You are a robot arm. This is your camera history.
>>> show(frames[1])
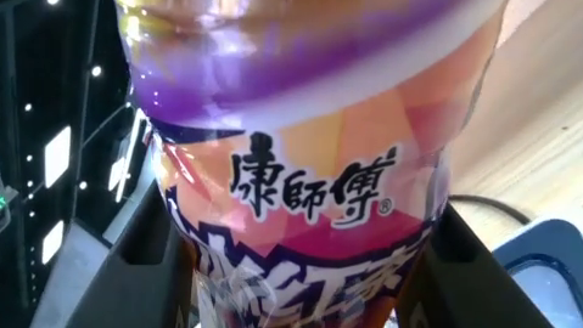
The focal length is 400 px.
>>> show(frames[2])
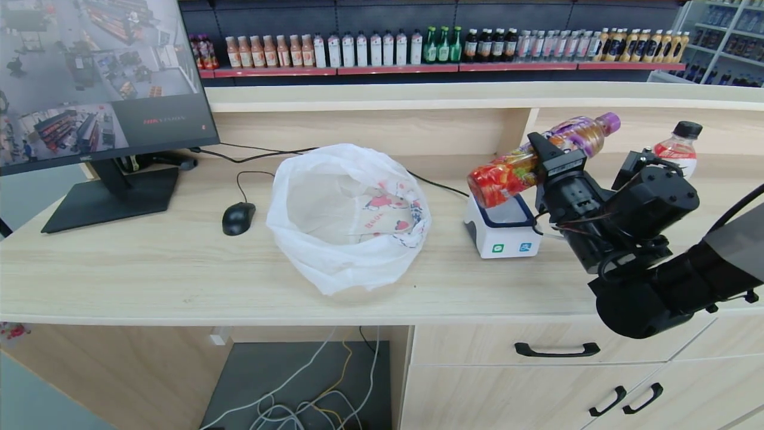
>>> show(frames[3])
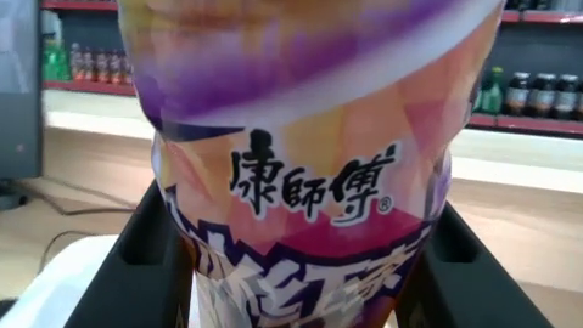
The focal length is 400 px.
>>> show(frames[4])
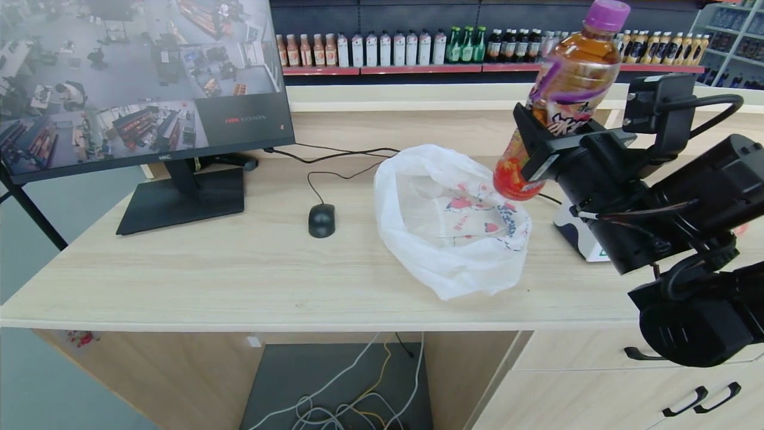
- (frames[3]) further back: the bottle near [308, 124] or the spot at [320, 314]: The spot at [320, 314].
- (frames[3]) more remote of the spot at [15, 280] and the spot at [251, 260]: The spot at [15, 280].
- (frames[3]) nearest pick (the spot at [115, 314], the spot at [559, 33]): The spot at [115, 314].
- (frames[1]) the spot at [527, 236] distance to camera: 151 millimeters.
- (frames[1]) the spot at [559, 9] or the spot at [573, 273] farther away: The spot at [559, 9].
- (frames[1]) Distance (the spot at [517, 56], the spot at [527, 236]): 282 millimeters.
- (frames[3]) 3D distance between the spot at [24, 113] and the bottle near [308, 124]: 511 millimeters.
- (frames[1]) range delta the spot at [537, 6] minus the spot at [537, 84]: 52 millimeters.
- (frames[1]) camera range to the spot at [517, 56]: 375 millimeters.
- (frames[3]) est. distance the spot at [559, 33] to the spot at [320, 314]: 2184 millimeters.
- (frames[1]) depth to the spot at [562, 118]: 285 millimeters.
